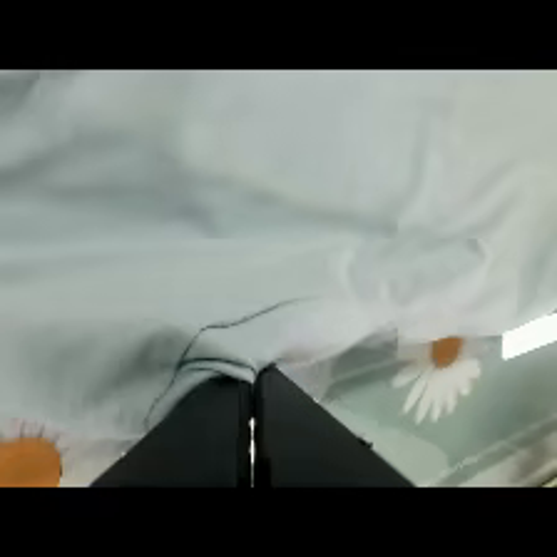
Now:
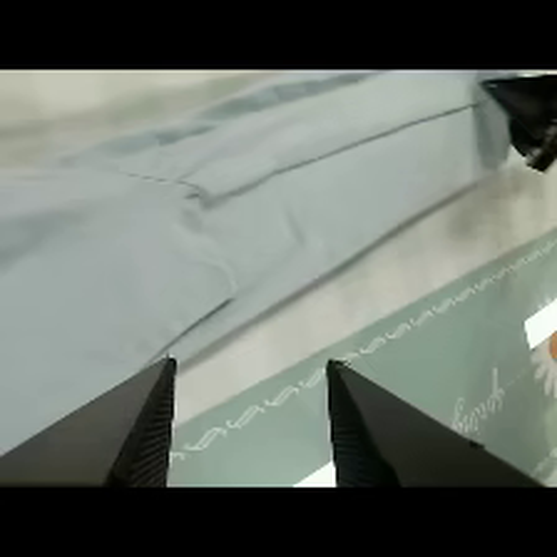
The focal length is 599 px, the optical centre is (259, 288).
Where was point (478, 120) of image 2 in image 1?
out of view
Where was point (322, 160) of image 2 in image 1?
out of view
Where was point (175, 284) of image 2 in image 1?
out of view
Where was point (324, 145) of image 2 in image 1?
out of view
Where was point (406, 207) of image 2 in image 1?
out of view
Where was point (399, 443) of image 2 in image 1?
on the gripper
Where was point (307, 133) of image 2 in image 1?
out of view
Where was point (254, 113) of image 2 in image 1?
out of view
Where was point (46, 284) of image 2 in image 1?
out of view
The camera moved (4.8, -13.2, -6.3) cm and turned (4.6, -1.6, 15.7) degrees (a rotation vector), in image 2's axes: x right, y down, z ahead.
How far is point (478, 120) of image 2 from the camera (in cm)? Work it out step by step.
In image 1: out of view, so can't triangulate
Depth ≈ 58.4 cm
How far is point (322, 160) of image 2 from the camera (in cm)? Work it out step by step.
In image 1: out of view, so can't triangulate
Depth ≈ 46.1 cm
